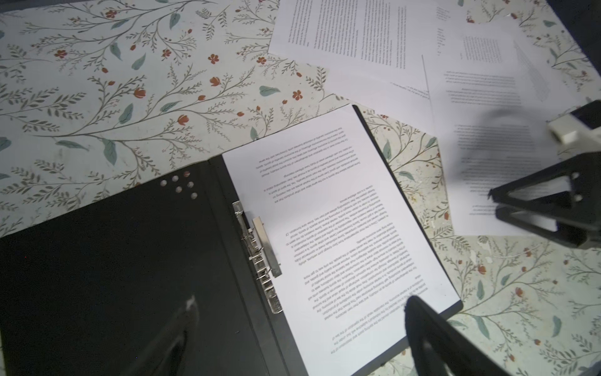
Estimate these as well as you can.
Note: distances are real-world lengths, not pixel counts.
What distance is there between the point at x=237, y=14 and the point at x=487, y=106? 0.457 m
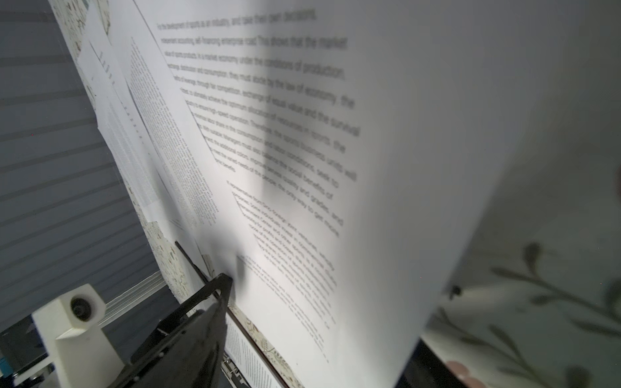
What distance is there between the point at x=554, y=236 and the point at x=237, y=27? 0.114 m
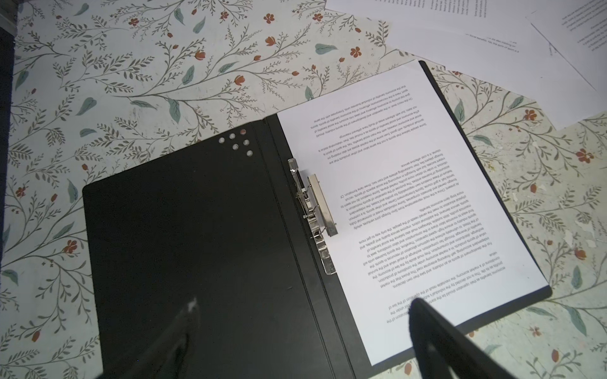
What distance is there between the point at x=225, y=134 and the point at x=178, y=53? 0.152 m
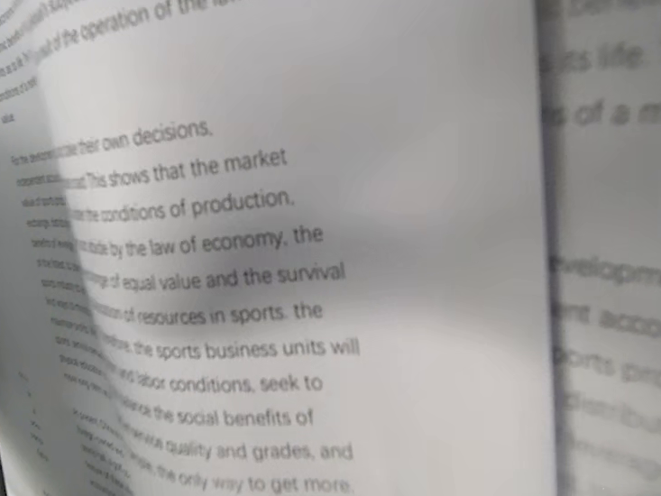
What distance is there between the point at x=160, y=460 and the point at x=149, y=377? 0.022 m
